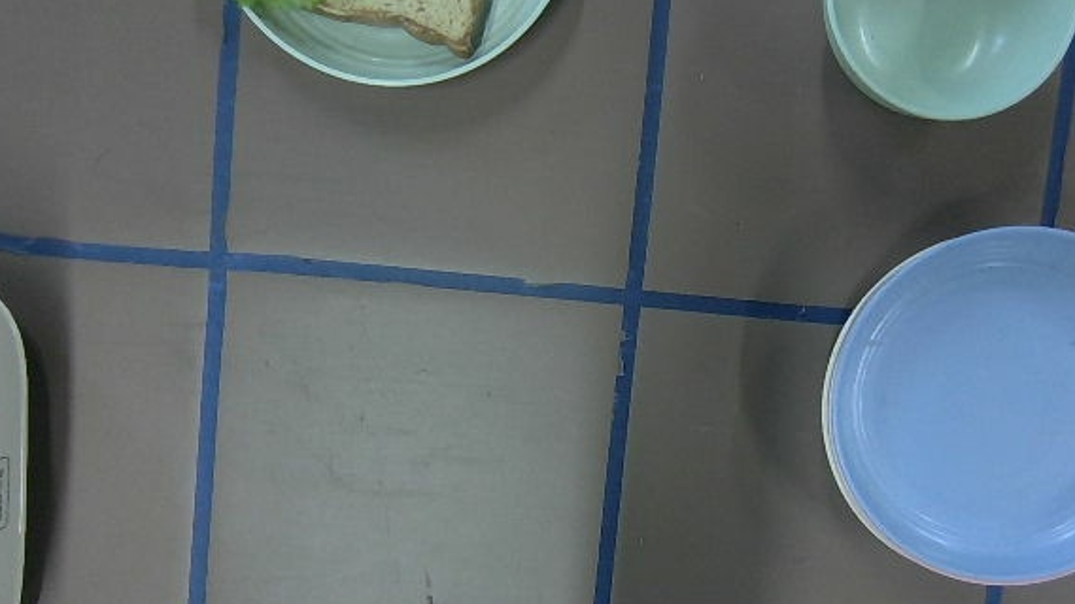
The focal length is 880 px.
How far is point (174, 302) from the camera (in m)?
0.51
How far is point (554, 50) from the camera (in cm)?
50.2
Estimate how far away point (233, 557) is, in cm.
52.2
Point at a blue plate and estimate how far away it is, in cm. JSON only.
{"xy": [1006, 389], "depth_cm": 51.9}
